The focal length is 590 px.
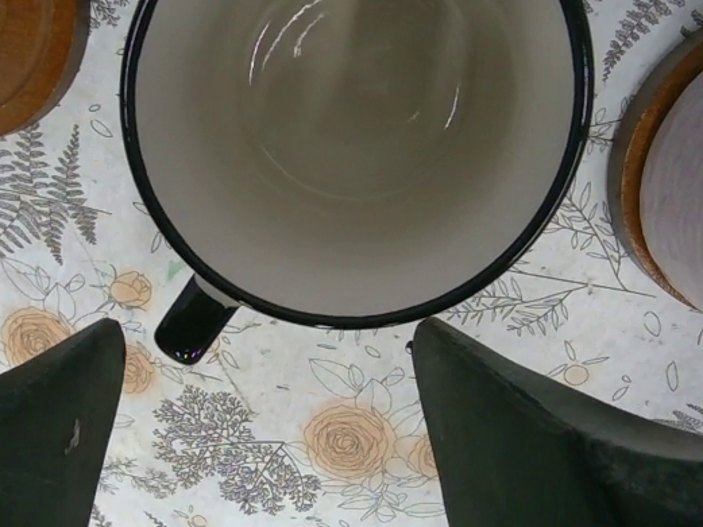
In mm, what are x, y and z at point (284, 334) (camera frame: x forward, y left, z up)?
(245, 29, -30)

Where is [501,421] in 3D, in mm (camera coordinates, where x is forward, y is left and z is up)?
(97, -23, -25)

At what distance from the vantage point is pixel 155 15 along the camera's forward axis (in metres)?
0.105

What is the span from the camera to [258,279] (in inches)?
5.11

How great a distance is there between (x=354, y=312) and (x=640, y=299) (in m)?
0.148

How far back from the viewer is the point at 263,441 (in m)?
0.264

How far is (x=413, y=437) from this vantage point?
0.851 feet

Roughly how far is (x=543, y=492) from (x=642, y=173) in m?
0.151

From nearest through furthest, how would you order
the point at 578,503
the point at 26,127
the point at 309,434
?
the point at 578,503 < the point at 26,127 < the point at 309,434

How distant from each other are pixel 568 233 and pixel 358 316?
125 millimetres

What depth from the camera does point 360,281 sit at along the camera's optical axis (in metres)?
0.136

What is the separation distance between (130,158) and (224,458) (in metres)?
0.192

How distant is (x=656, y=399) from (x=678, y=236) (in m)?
0.092

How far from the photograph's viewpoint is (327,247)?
0.143 m

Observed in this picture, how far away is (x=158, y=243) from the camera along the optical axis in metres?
0.232

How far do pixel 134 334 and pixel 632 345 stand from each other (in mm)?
203

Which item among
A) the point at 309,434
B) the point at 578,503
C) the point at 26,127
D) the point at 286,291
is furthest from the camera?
the point at 309,434

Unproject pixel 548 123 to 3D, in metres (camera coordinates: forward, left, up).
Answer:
(0.115, -0.036, 0.026)

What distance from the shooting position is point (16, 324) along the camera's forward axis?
24.9 centimetres

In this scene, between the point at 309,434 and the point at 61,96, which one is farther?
the point at 309,434

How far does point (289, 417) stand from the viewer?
0.259 meters

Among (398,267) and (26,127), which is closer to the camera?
(398,267)

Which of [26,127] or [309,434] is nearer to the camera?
[26,127]
